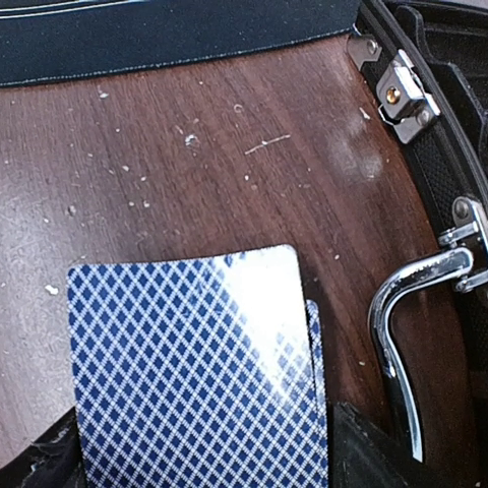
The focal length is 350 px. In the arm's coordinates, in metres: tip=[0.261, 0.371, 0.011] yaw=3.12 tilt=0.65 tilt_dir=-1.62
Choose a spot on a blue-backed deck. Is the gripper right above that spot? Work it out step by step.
Blue-backed deck: at (196, 356)
Where the gripper would land: (211, 427)
Offset right in the image ≈ -0.004 m
Offset up in the image ≈ 0.024 m
Image right, in the arm's axes = (cos(yaw), sin(yaw)) = (cos(3.12), sin(3.12)) = (-1.000, 0.022)
Image up, in the arm's axes = (-sin(yaw), cos(yaw)) = (-0.022, -1.000)
Move = offset right * image right + offset up * image up = -0.004 * (-1.000, 0.022) + 0.024 * (-0.022, -1.000) = (0.003, -0.024) m
Target = tip + move = (0.261, 0.371) + (0.003, -0.024) = (0.264, 0.347) m
Distance to move = sqrt(0.003^2 + (-0.024)^2) = 0.024 m
Lined up (within 0.02 m)? 0.024 >= 0.02, so no
